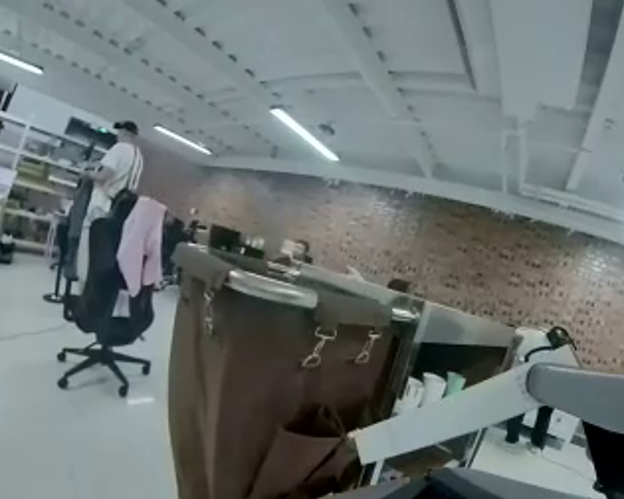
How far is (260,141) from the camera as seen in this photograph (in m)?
5.09

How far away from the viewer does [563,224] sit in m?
2.62

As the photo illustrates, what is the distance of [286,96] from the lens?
3.70 metres

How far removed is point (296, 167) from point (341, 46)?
2700 mm

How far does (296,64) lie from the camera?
2982mm

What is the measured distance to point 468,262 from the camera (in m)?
3.16

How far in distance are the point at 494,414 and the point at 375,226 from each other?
3.88 m

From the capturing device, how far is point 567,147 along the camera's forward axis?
6.578 feet

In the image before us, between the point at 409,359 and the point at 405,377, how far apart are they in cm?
3.6

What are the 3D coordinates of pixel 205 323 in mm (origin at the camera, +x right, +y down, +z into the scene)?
(-148, 95, 411)

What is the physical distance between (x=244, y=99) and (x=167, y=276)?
8.246 ft

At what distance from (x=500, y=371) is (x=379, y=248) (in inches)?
115.89

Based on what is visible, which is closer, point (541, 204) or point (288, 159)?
point (541, 204)

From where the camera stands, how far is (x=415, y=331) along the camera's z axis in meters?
0.49

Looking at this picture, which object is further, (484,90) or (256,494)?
(484,90)

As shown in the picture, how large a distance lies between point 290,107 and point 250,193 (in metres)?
1.77

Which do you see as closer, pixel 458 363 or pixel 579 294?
pixel 458 363

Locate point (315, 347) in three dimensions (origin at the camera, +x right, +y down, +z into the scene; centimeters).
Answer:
(0.1, 12.3, 37.4)

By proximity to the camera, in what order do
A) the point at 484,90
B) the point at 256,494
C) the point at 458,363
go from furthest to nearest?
the point at 484,90
the point at 458,363
the point at 256,494

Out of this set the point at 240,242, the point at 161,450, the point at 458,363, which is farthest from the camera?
the point at 240,242

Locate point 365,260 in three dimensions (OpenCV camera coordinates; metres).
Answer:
(0.680, 0.132, 3.885)

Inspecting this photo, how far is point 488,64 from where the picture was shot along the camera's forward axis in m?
1.57

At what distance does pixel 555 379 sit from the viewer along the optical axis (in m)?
0.12
